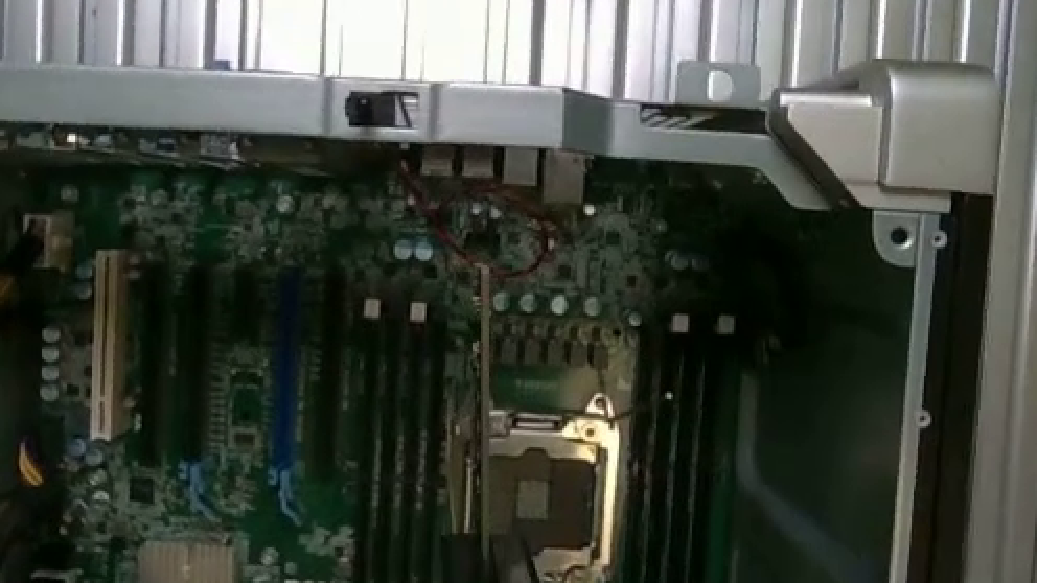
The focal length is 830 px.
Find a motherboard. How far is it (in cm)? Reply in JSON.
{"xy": [316, 368], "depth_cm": 38.3}
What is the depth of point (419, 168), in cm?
37.6
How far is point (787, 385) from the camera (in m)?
0.337
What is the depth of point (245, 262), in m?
0.382
